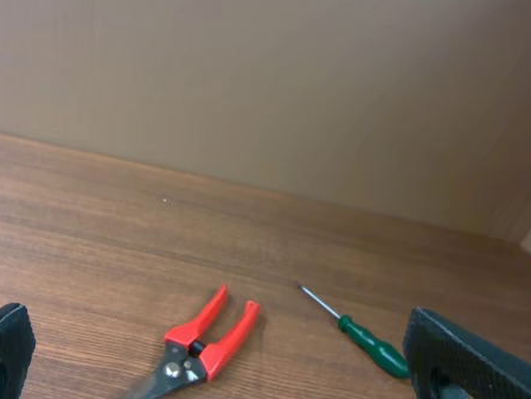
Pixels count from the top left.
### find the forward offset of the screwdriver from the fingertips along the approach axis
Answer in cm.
about 17.4 cm

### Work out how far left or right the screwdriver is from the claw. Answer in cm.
15.1 cm to the right

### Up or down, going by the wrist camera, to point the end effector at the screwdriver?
down

